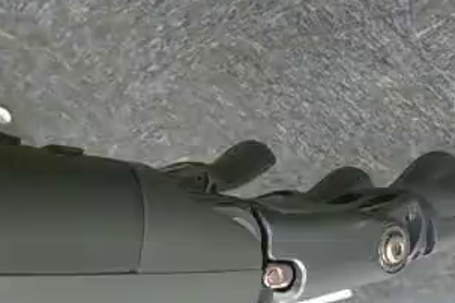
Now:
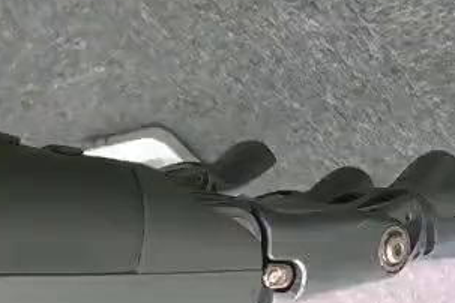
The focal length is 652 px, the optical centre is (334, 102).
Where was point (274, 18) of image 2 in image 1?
[346, 81]
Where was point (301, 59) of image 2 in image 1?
[379, 118]
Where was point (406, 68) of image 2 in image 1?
out of view
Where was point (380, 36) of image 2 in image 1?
out of view
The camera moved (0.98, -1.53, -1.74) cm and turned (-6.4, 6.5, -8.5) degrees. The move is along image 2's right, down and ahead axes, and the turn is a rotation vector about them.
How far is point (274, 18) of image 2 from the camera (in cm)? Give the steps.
In image 1: (346, 81)
Lens distortion: small
Corrected for the turn = (346, 81) rotated by (6.4, -6.5, 8.5) degrees = (280, 4)
Disparity in y = 4 - 18 = -14 px
Pixels from centre = 4 - 102 = -98 px
Depth = (focal length × move down - pixels from centre × move ahead) / disparity = (652 × (-1.53) - (-98) × (-1.74)) / (-14) = (-997.56 - 170.52) / (-14) = -1168.08 / (-14) = 83.4 cm
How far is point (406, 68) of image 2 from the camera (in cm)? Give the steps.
In image 1: out of view, so can't triangulate
Depth ≈ 85.8 cm
